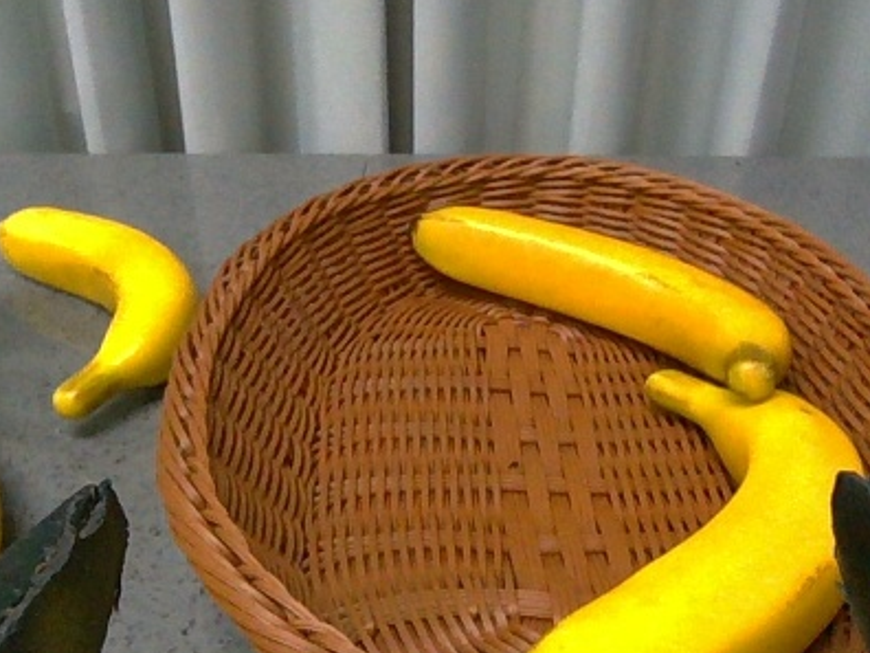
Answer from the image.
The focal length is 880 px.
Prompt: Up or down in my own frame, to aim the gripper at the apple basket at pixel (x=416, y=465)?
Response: In the gripper frame, the vertical direction toward the apple basket at pixel (x=416, y=465) is down.

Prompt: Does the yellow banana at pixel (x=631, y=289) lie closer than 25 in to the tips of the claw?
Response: yes

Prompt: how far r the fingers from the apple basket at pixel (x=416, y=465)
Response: About 9.1 in from the apple basket.

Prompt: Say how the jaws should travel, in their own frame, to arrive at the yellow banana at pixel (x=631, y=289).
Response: It's 3.9 in right, 4.3 in down and 10.0 in forward in the gripper's frame.

